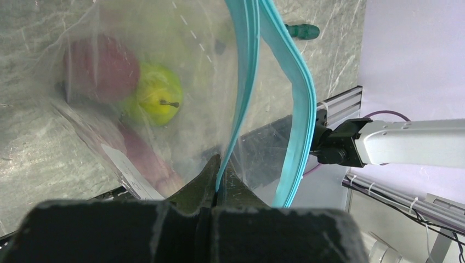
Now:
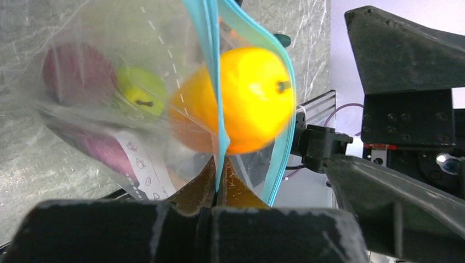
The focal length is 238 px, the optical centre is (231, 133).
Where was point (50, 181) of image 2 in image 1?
[59, 173]
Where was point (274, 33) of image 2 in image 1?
[302, 24]
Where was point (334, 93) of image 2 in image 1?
[361, 90]
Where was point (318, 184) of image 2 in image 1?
[335, 183]
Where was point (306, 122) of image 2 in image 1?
[328, 119]
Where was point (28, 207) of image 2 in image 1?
[37, 198]
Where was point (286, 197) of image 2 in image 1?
[299, 195]
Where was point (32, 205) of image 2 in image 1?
[40, 197]
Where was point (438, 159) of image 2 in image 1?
out of view
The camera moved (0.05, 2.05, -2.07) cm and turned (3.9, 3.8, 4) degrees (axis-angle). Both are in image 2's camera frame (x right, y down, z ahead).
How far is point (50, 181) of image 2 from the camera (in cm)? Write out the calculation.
Match in image 1: (59, 173)
Lens distortion: small
Without the rotation = (59, 173) rotated by (-3.9, -3.8, -4) degrees = (35, 206)
Shift in y = 206 - 181 = 25 px
Pixels from centre = 206 - 133 = 73 px
Depth = (focal length * move down - pixels from centre * move ahead) / shift = (238 * 2.05 - 73 * (-2.07)) / 25 = (487.9 - (-151.11)) / 25 = 639.01 / 25 = 25.6 cm
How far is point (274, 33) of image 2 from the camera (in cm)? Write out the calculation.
Match in image 1: (302, 24)
Lens distortion: small
Without the rotation = (302, 24) rotated by (-3.9, -3.8, -4) degrees = (277, 41)
Shift in y = 41 - 33 = 8 px, too small to triangulate
Estimated depth: about 47.3 cm
